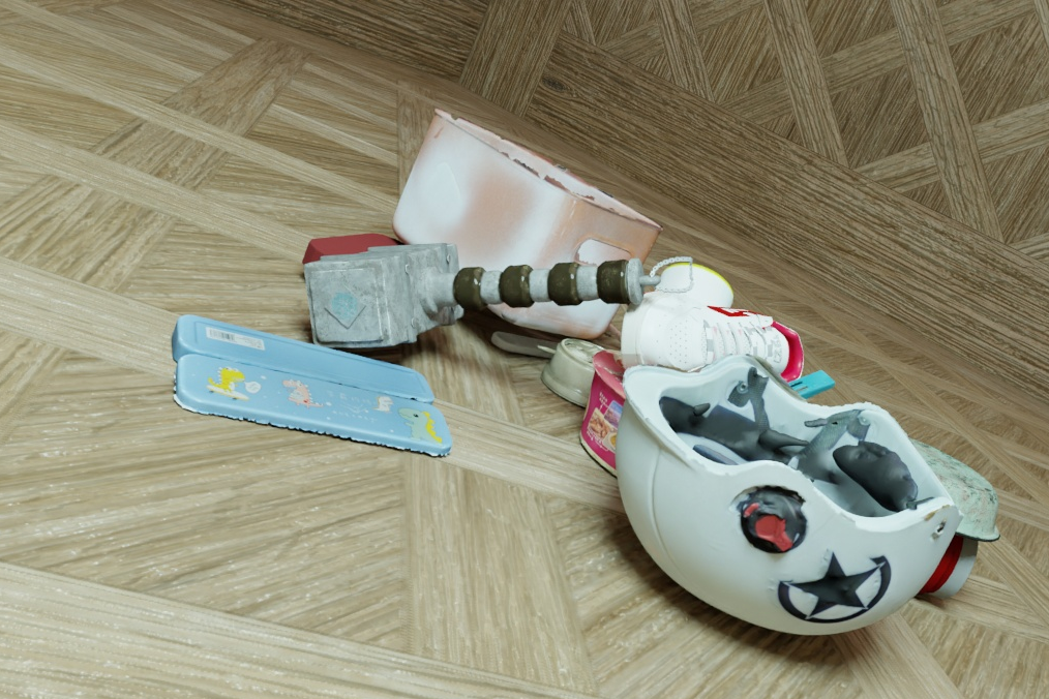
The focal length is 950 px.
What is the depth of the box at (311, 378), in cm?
73.6
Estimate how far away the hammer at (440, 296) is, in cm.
84.6
